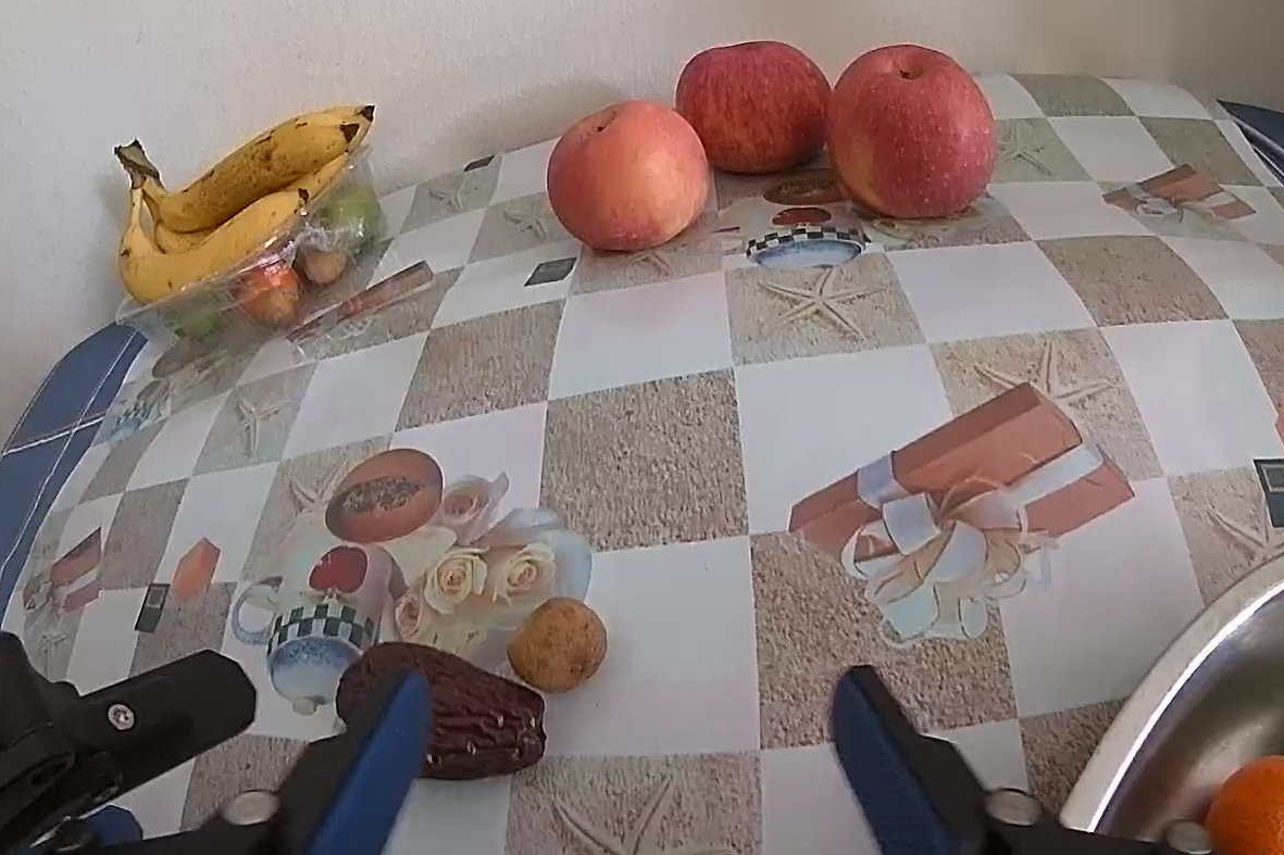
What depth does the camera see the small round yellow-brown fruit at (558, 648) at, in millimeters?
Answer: 164 mm
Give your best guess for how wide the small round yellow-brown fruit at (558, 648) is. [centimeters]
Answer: 2.2 cm
